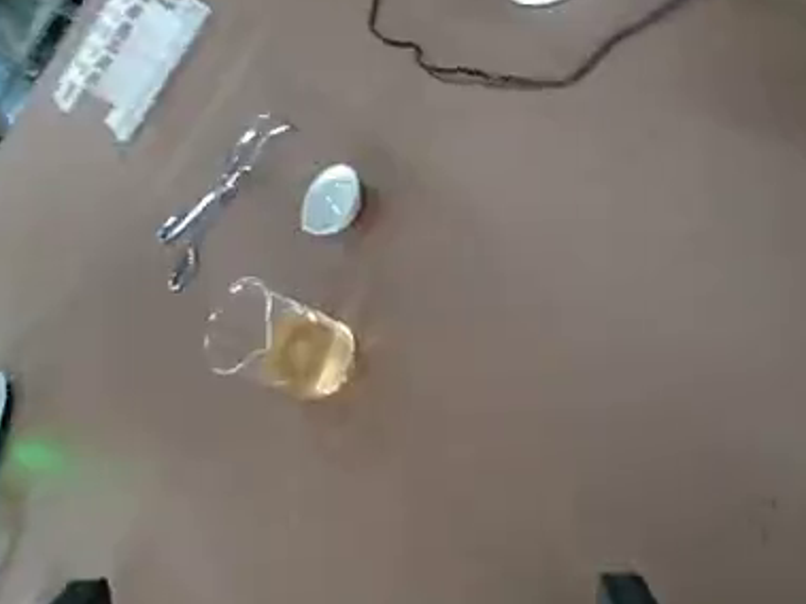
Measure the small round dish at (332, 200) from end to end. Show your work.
Real span ≈ 6.4 cm
Edges: (327, 235), (337, 165)
Span in the image = √((337 - 327)² + (235 - 165)²) = 71 px
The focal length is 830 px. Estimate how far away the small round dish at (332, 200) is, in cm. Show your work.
Distance from the camera = focal length × real span / span in the image = 830 × 6.4 / 71 = 74.8 cm
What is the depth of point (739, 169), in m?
0.500
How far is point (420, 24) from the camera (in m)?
0.776
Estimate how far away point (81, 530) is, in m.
0.865
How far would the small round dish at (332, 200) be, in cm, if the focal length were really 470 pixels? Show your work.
Distance from the camera = focal length × real span / span in the image = 470 × 6.4 / 71 = 42.4 cm
